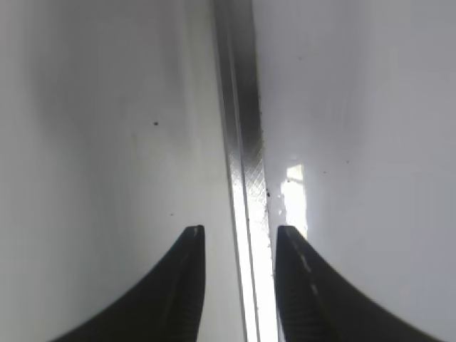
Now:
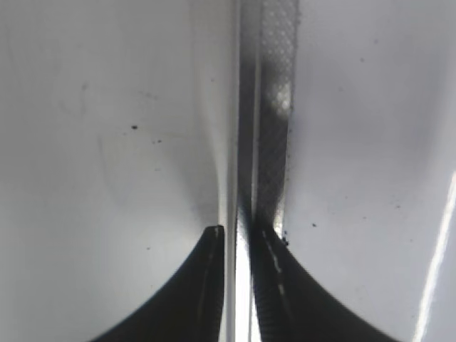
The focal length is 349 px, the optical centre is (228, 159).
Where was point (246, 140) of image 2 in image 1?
[234, 127]
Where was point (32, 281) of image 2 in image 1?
[96, 243]
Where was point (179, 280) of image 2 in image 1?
on the gripper
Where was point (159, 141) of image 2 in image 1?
[176, 133]
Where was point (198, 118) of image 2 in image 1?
[200, 115]
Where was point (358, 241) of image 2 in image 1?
[325, 196]
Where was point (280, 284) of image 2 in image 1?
on the gripper
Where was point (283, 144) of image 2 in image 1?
[260, 127]
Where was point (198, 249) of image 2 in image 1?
on the gripper
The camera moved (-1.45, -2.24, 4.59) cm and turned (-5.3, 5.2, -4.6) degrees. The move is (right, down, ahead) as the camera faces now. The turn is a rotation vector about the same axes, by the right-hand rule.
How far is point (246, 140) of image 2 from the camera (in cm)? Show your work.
Match in image 1: (234, 127)
Lens distortion: small
Corrected for the turn = (234, 127) rotated by (5.3, -5.2, 4.6) degrees = (206, 93)
Shift in y = 93 - 140 = -47 px
Pixels from centre = 93 - 159 = -66 px
Depth = (focal length × move down - pixels from centre × move ahead) / shift = (349 × (-2.24) - (-66) × 4.59) / (-47) = (-781.76 - (-302.94)) / (-47) = -478.82 / (-47) = 10.2 cm
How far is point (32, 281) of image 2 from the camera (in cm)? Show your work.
Match in image 1: (96, 243)
Lens distortion: small
Corrected for the turn = (96, 243) rotated by (5.3, -5.2, 4.6) degrees = (56, 200)
Shift in y = 200 - 281 = -81 px
Pixels from centre = 200 - 159 = 41 px
Depth = (focal length × move down - pixels from centre × move ahead) / shift = (349 × (-2.24) - 41 × 4.59) / (-81) = (-781.76 - 188.19) / (-81) = -969.95 / (-81) = 12.0 cm
